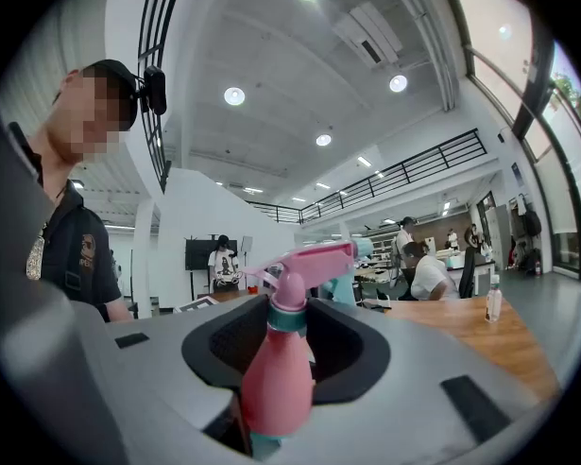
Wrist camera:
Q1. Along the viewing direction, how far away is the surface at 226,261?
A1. I'd estimate 89.5 inches.

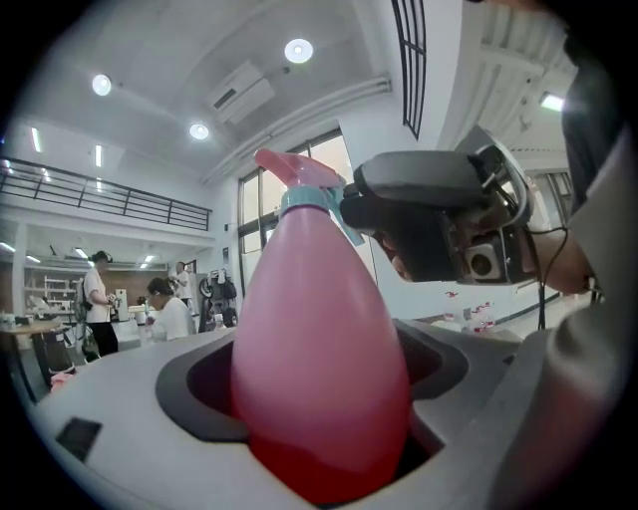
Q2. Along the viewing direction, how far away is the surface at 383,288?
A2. I'd estimate 54.3 inches.

